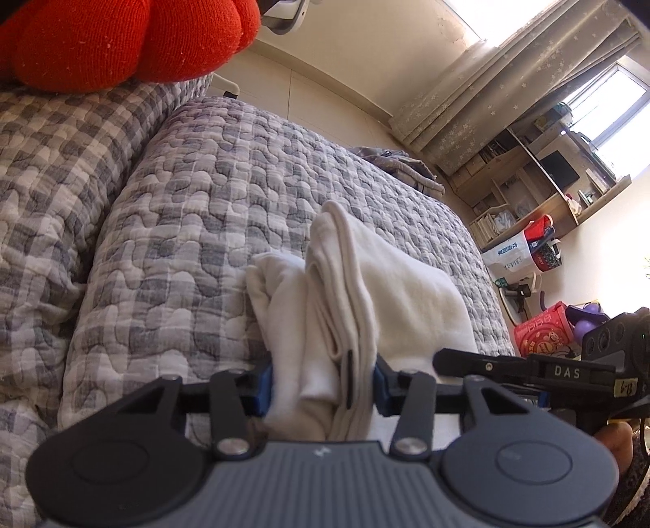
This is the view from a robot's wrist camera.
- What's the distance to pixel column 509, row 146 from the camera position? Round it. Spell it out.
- One hundred eighty-eight centimetres.
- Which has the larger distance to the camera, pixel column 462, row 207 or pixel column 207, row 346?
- Pixel column 462, row 207.
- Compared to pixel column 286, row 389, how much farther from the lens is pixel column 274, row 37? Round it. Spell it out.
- One hundred thirty-two centimetres.
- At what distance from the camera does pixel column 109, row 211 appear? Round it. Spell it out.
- Twenty-one centimetres.
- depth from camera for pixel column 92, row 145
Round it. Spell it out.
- Eighteen centimetres.
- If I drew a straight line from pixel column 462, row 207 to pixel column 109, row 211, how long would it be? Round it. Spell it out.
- Two hundred thirty-eight centimetres.
